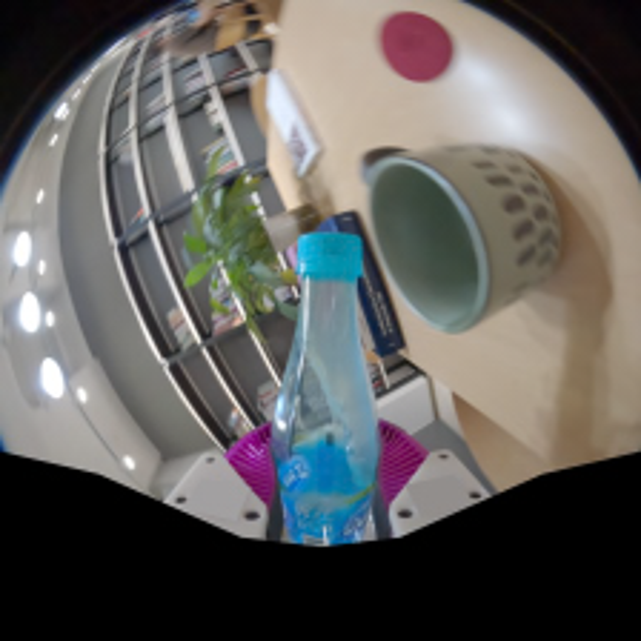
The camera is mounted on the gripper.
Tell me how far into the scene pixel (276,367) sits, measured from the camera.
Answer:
approximately 205cm
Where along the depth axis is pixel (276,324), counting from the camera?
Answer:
approximately 212cm
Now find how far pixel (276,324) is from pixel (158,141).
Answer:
approximately 218cm
